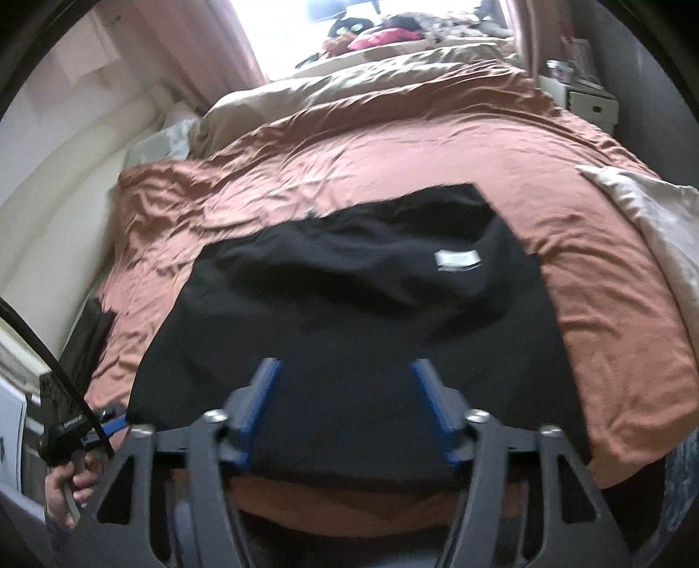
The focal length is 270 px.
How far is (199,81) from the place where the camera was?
3.747 feet

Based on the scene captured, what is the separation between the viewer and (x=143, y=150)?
41.64 inches

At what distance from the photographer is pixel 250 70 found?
114.1 cm

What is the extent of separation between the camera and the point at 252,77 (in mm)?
1181

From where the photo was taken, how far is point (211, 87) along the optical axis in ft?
3.923
